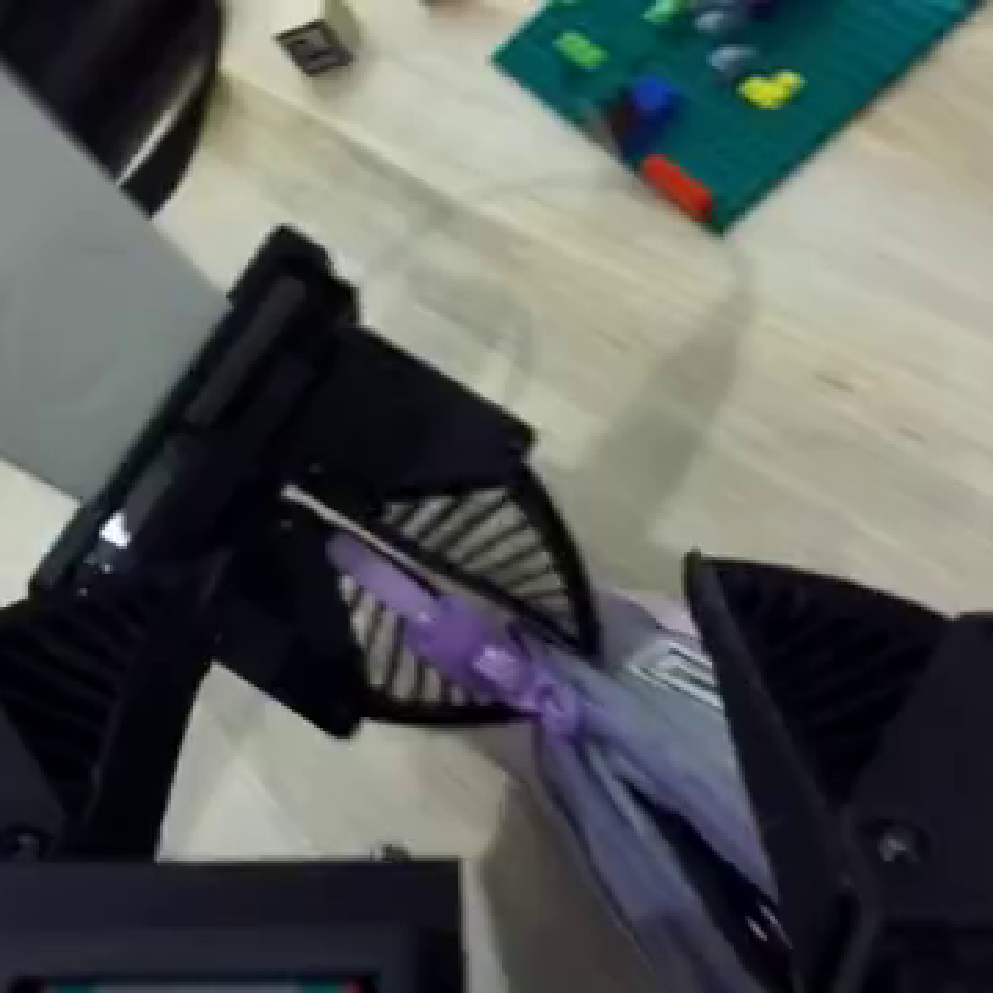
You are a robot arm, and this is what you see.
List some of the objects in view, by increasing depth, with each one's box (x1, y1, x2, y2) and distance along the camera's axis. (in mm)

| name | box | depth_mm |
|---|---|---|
| yellow lego brick | [739, 69, 805, 110] | 392 |
| green lego baseplate | [494, 0, 979, 232] | 421 |

